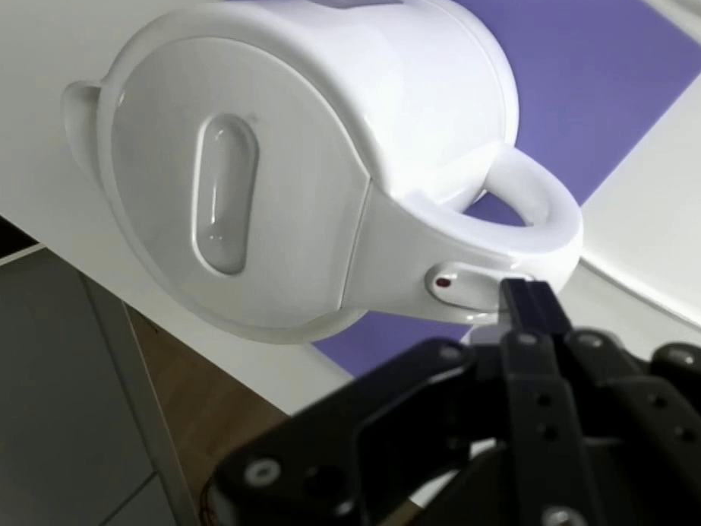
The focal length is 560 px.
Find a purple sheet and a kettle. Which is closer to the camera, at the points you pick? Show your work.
Purple sheet: at (604, 61), depth ≈ 30.0 cm
Kettle: at (294, 124), depth ≈ 17.2 cm
Compare the depths: 17.2 < 30.0
Closer: kettle
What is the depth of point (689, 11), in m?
0.279
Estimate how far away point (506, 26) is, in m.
0.310
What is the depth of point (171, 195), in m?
0.198
